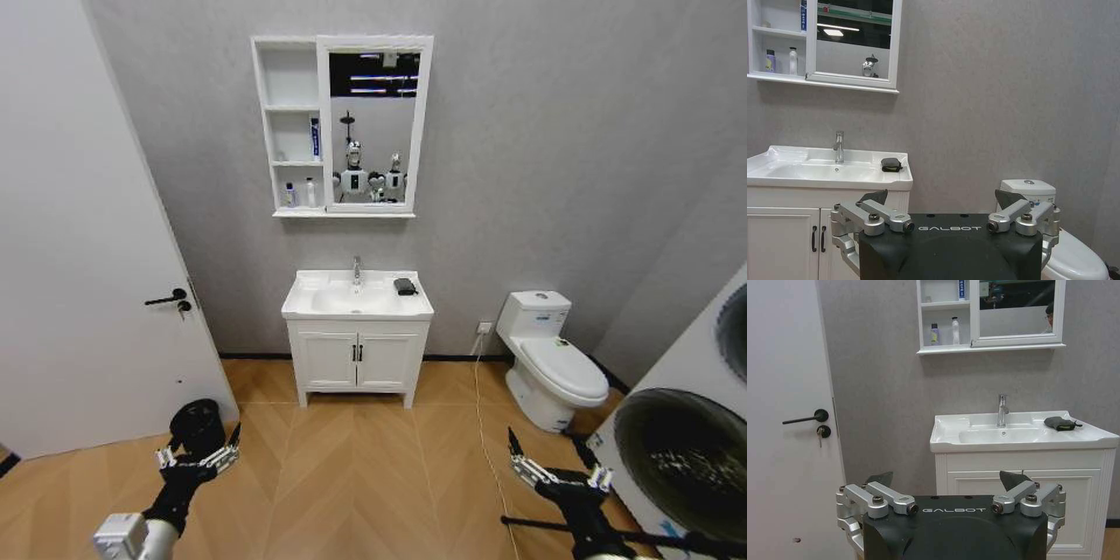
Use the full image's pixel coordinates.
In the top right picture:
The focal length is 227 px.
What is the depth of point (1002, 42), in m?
1.443
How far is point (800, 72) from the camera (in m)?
1.263
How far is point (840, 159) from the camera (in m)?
1.304
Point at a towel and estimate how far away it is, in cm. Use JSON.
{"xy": [892, 164], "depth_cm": 123.6}
